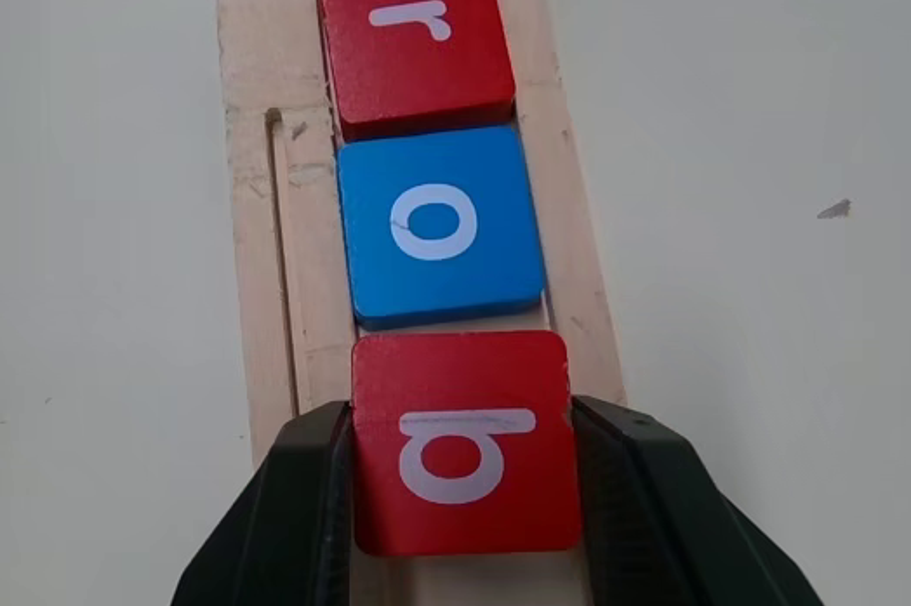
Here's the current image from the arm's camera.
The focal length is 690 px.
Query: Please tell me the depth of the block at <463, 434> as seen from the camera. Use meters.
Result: 0.09m
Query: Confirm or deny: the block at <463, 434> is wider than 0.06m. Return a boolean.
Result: false
